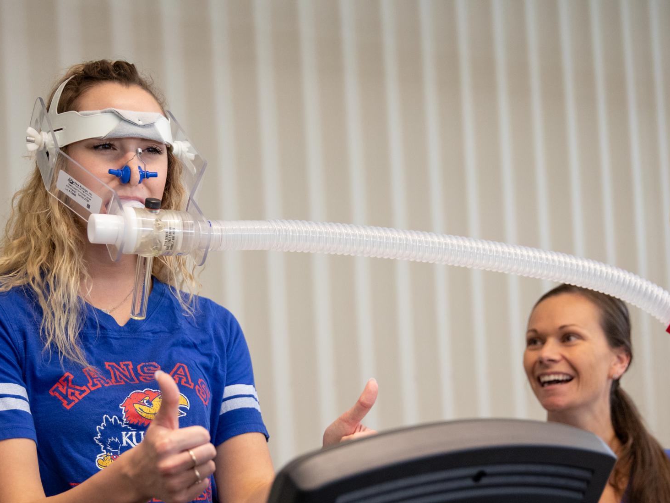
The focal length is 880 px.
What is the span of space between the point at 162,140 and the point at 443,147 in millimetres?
1630

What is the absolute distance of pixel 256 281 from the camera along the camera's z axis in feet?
8.99

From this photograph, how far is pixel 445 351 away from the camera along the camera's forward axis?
2.96m

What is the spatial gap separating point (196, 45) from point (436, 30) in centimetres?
84

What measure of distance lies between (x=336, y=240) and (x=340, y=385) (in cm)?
150

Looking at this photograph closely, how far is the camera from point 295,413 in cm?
277

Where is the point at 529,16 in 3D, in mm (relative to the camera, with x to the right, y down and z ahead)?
(705, -849, 3171)

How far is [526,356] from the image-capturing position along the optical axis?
7.29ft

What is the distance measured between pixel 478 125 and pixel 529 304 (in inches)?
25.6

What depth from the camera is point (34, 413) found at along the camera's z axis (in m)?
1.36

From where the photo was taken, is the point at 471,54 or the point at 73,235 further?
the point at 471,54

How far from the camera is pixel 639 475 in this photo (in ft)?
6.71

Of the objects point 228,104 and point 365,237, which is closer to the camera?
point 365,237

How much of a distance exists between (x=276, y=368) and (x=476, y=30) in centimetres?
137

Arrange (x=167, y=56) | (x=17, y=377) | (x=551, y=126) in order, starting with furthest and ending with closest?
(x=551, y=126) > (x=167, y=56) > (x=17, y=377)

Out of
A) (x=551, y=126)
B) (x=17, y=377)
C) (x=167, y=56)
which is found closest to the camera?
(x=17, y=377)

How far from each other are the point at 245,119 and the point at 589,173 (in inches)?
51.8

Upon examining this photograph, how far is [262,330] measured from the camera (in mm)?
2735

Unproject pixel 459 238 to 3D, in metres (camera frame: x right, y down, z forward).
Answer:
(0.21, -0.02, 1.48)

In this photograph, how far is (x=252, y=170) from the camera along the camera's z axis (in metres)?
2.75

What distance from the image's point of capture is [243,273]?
2.73 metres

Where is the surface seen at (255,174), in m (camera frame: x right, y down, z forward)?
(-0.25, -0.24, 2.76)

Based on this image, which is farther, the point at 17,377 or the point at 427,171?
the point at 427,171
